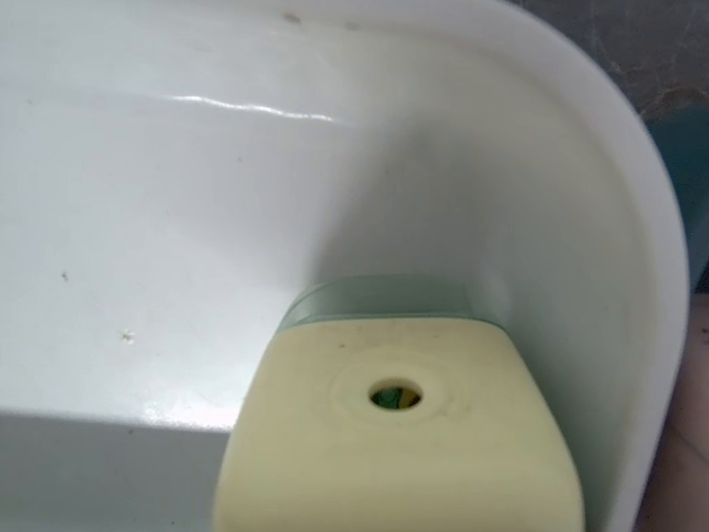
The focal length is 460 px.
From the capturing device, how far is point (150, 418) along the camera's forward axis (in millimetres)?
152

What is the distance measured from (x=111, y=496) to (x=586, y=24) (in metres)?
0.201

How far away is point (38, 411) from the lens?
0.153 meters

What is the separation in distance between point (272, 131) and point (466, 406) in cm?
8.8

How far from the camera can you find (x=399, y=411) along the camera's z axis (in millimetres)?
67

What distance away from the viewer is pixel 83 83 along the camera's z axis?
0.125 m

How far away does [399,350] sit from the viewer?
80mm

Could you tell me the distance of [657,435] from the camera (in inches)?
2.85

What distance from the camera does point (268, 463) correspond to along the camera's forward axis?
0.203ft

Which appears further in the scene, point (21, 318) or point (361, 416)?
point (21, 318)

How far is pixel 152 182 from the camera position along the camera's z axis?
0.132 meters

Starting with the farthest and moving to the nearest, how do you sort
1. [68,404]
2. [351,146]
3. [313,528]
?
[68,404] → [351,146] → [313,528]

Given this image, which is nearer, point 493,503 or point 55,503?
point 493,503

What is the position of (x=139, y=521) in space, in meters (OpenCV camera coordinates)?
(-0.070, 0.078, 0.154)

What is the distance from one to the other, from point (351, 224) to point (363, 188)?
0.40 inches

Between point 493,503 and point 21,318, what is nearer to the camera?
point 493,503

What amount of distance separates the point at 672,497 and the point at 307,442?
0.216 ft

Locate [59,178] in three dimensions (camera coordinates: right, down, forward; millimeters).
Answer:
(-79, -22, 133)

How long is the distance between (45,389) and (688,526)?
0.172 m

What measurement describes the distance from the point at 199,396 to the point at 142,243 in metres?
0.048

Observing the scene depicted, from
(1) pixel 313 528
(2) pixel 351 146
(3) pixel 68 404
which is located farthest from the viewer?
(3) pixel 68 404

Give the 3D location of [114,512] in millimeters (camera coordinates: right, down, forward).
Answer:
(-78, 76, 156)

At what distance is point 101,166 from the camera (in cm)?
13.1
